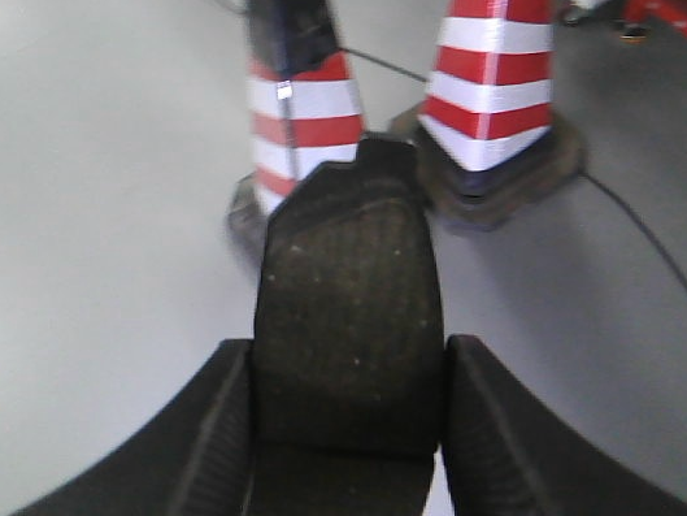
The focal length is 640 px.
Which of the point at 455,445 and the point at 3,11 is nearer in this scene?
the point at 455,445

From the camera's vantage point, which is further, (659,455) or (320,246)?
(659,455)

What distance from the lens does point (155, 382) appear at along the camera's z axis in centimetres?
122.4

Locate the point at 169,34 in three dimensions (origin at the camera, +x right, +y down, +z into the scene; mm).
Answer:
(-479, -616, 1749)

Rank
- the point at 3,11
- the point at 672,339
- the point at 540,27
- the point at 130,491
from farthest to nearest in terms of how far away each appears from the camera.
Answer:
1. the point at 3,11
2. the point at 672,339
3. the point at 540,27
4. the point at 130,491

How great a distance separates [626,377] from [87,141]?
4.270 ft

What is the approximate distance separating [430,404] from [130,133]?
5.181 ft

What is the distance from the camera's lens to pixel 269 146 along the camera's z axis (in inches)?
42.81

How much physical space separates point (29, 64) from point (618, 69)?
154.6 centimetres

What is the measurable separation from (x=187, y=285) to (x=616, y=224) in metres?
0.90

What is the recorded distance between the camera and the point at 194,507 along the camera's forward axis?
0.275 ft

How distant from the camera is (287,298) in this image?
4.50 inches

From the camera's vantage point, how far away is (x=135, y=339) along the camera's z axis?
4.174 feet

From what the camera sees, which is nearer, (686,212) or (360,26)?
(686,212)

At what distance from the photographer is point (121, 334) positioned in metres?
1.28

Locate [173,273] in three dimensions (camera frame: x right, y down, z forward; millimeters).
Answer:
(-354, 32, 1344)

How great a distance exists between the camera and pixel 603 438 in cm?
112.2

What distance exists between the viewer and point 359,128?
1059 millimetres

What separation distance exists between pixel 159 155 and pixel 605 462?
1538mm

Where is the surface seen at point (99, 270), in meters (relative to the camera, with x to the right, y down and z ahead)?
(-0.513, 0.027, 1.364)

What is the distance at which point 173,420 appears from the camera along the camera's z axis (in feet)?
0.29

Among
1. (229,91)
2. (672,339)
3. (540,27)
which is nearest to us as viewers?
(540,27)

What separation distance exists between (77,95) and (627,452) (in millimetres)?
1495
